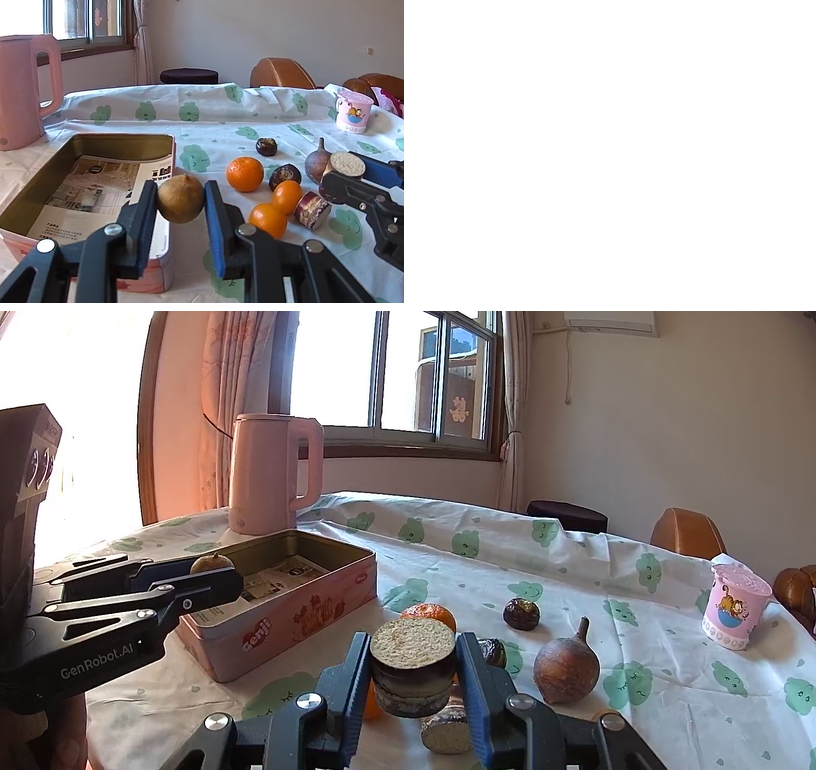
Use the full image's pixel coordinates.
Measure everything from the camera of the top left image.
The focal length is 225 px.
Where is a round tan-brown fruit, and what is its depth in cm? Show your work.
Position in the image: (180, 197)
Edges: (181, 174), (181, 224)
Apparent span = 224 - 174 = 50 px
Real span ≈ 2.5 cm
Depth = focal length * real span / apparent span = 225 * 2.5 / 50 = 11.2 cm
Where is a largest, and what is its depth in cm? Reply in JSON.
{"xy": [244, 178], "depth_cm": 24.6}
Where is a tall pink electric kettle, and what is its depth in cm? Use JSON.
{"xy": [13, 93], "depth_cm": 32.6}
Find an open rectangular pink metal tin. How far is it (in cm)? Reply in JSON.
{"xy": [48, 195], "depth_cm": 22.4}
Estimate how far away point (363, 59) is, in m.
2.000
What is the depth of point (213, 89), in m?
0.512
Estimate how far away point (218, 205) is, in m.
0.096
